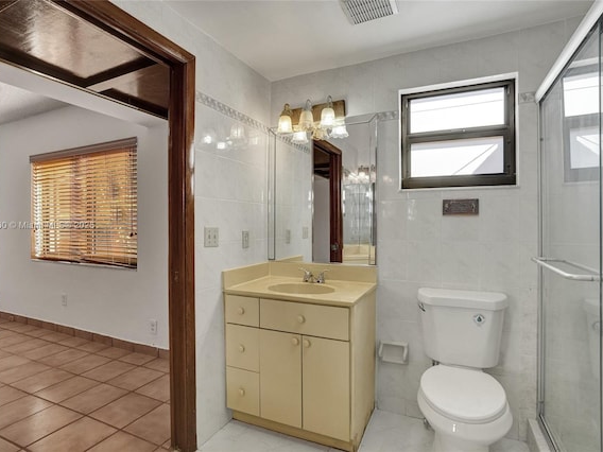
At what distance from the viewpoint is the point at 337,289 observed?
207 cm

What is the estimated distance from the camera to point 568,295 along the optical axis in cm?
154

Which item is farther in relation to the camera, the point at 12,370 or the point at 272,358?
the point at 12,370

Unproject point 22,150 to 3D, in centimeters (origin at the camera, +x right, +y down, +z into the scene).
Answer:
(-287, -78, 345)

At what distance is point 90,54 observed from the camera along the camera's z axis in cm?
181

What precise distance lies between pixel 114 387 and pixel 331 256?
6.11ft

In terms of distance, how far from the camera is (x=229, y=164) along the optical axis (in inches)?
81.6

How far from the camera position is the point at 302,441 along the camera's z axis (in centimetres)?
187

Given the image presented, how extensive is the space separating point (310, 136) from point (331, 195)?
452 millimetres

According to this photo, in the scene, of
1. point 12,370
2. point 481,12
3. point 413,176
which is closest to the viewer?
point 481,12

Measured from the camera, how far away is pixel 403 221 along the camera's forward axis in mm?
2135

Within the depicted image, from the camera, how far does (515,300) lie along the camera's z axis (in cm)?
190

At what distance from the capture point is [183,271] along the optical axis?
175cm

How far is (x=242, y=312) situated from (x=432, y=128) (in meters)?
1.61

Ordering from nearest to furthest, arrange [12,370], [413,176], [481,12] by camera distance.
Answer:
[481,12] < [413,176] < [12,370]

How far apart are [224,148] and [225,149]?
1 cm

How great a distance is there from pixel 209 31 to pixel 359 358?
1.97 meters

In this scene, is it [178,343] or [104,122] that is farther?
[104,122]

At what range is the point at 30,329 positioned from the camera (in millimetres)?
3639

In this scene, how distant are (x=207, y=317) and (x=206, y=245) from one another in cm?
41

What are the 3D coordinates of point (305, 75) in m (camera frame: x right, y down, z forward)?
(0.02, -1.07, 2.42)

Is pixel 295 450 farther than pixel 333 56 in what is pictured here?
No

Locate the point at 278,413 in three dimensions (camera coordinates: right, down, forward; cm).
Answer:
(-13, 104, 188)
